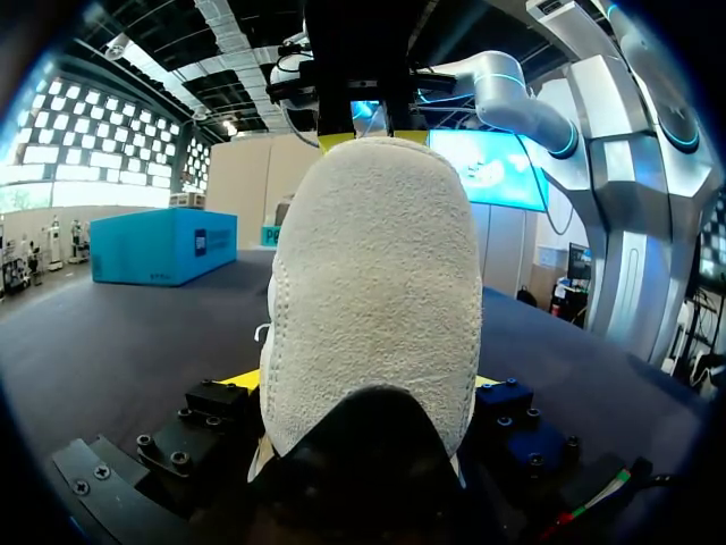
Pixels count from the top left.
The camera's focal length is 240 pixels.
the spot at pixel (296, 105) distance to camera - 0.15 m.
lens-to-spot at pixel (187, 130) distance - 4.39 m.
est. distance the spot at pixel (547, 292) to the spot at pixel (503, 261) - 0.71 m.
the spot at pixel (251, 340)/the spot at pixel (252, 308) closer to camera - The spot at pixel (251, 340).
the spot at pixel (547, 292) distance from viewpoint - 2.19 m.
